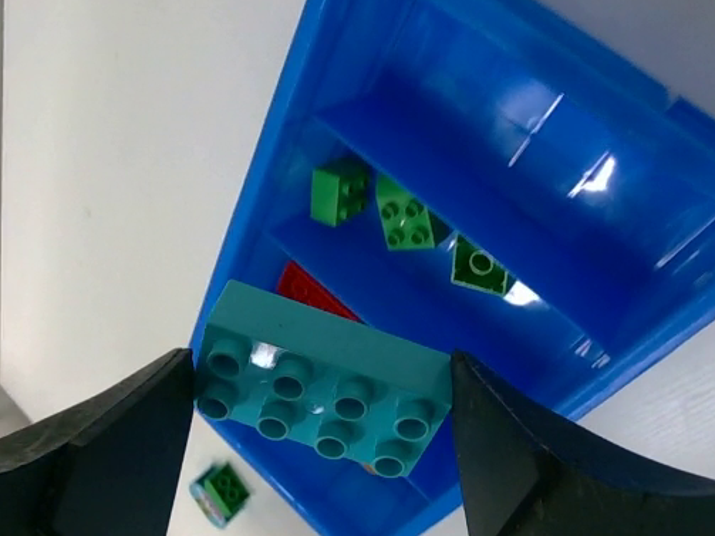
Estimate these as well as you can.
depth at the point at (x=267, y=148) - 11.0 in
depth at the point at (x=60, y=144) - 21.1 in
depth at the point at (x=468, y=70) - 11.4 in
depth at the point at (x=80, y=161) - 20.8 in
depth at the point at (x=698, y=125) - 9.3 in
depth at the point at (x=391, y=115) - 12.1 in
